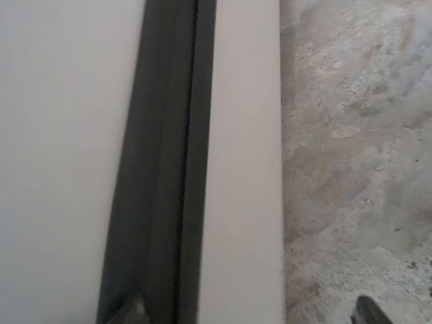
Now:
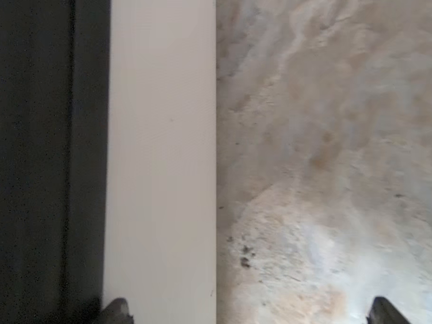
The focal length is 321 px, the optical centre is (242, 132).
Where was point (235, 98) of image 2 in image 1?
[411, 116]
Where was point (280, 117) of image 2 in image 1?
out of view
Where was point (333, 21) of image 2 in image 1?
out of view
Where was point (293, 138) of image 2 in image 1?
out of view
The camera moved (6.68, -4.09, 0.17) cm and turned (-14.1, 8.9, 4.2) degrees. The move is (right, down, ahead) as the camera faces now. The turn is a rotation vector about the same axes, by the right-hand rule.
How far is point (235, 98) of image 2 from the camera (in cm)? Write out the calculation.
Match in image 1: (411, 116)
Lens distortion: small
With the camera's turn undone = (411, 116) rotated by (14.1, -8.9, -4.2) degrees = (353, 27)
Parallax in x = 353 - 235 = 118 px
Pixels from centre = 353 - 242 = 111 px
Depth = (focal length * move right - pixels from centre * move ahead) / parallax = (321 * 6.68 - 111 * 0.17) / 118 = (2144.28 - 18.87) / 118 = 2125.41 / 118 = 18.0 cm
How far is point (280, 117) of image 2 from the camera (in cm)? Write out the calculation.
Match in image 1: out of view, so can't triangulate
Depth ~ 16.3 cm
